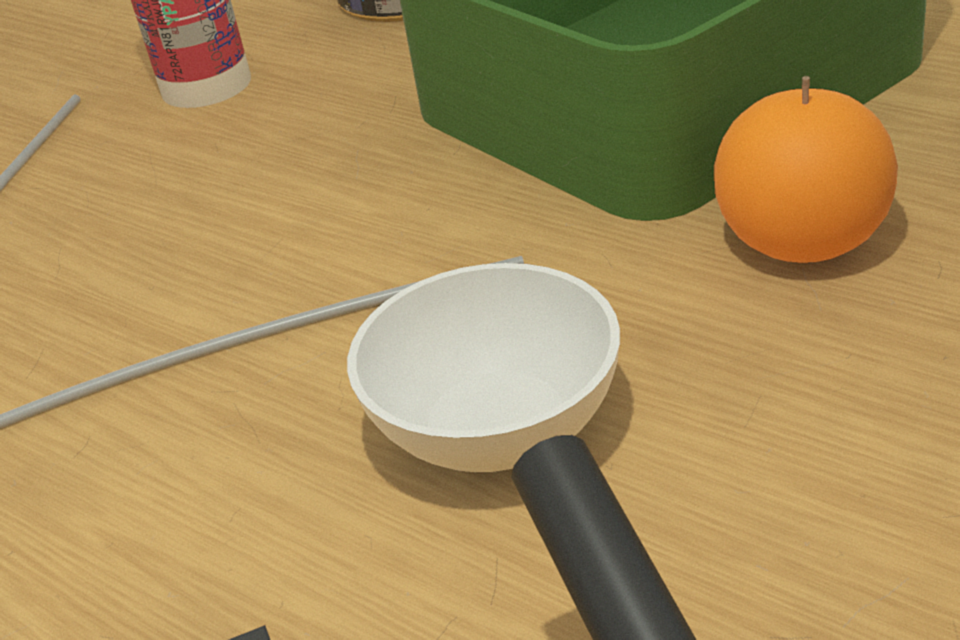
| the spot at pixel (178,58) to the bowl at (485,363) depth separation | 200 mm |
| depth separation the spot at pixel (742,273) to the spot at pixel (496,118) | 80 mm |
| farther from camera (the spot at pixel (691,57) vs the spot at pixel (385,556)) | the spot at pixel (691,57) |
